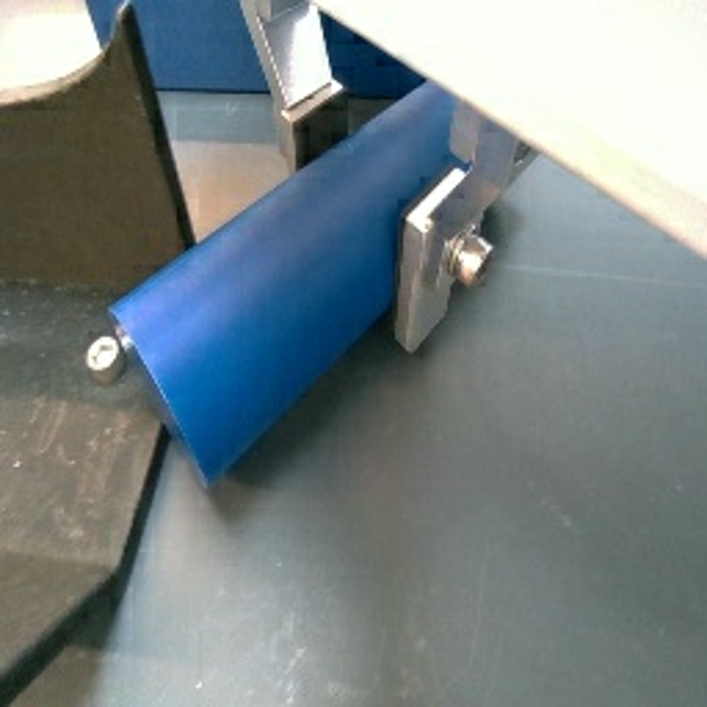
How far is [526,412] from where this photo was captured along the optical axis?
0.135 m

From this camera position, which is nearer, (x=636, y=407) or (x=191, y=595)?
(x=191, y=595)

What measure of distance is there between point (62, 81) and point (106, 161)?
0.017m

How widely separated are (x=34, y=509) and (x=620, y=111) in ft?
0.465

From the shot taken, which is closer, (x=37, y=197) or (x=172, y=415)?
(x=172, y=415)

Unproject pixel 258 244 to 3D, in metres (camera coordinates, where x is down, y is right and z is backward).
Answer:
(-0.020, -0.021, -0.104)

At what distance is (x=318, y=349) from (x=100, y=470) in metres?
0.067

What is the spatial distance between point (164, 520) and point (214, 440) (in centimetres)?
3.7

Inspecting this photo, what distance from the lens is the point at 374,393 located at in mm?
139

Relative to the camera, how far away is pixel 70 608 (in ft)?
0.299

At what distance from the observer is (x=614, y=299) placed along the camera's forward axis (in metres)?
0.157

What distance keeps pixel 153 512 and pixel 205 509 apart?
1.5cm

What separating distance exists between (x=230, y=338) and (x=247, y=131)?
5.49 inches

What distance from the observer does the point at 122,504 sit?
11.5cm

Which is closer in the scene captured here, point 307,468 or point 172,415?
point 172,415

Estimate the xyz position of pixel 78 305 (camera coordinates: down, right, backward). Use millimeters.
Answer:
(-13, -92, -147)

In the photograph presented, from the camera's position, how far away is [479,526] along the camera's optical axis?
0.118 meters

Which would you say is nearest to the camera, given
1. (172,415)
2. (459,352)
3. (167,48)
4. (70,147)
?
(172,415)

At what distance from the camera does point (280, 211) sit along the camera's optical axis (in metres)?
0.110

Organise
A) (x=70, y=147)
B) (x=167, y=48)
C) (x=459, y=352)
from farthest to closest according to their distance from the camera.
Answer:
(x=167, y=48) > (x=459, y=352) > (x=70, y=147)

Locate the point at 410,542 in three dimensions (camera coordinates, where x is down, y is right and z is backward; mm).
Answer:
(38, 17, -116)

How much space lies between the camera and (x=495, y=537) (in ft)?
0.384

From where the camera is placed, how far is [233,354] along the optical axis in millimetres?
96
